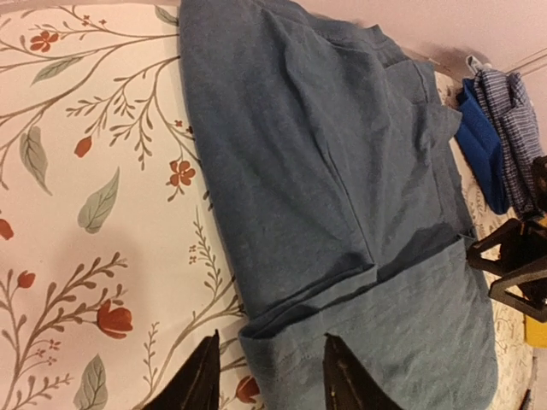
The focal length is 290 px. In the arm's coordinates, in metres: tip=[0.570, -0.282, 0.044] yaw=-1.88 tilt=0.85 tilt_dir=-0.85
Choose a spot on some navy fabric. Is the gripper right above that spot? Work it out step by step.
Navy fabric: at (331, 172)
Going straight down, the gripper lands at: (227, 329)
Gap right in the picture ≈ 0.057 m
Gap up in the picture ≈ 0.084 m
Picture right, in the arm's axes = (cos(yaw), sin(yaw)) = (cos(-1.88), sin(-1.88)) = (-0.304, -0.953)
Picture up, in the arm's axes = (-sin(yaw), cos(yaw)) = (0.953, -0.304)
Move = gap right * picture right + gap up * picture up = 0.057 * (-0.304, -0.953) + 0.084 * (0.953, -0.304) = (0.063, -0.080) m
New position = tip + move = (0.570, -0.282) + (0.063, -0.080) = (0.633, -0.362) m
Length of the move = sqrt(0.063^2 + (-0.080)^2) = 0.102 m
Lined up (within 0.02 m)? 0.102 >= 0.02, so no
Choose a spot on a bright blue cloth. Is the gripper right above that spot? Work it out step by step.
Bright blue cloth: at (479, 141)
Going straight down, the gripper lands at: (227, 329)
Gap right in the picture ≈ 0.310 m
Gap up in the picture ≈ 0.174 m
Picture right, in the arm's axes = (cos(yaw), sin(yaw)) = (cos(-1.88), sin(-1.88)) = (-0.304, -0.953)
Picture up, in the arm's axes = (-sin(yaw), cos(yaw)) = (0.953, -0.304)
Move = gap right * picture right + gap up * picture up = 0.310 * (-0.304, -0.953) + 0.174 * (0.953, -0.304) = (0.072, -0.348) m
New position = tip + move = (0.570, -0.282) + (0.072, -0.348) = (0.642, -0.630) m
Length of the move = sqrt(0.072^2 + (-0.348)^2) = 0.355 m
Lined up (within 0.02 m)? 0.355 >= 0.02, so no
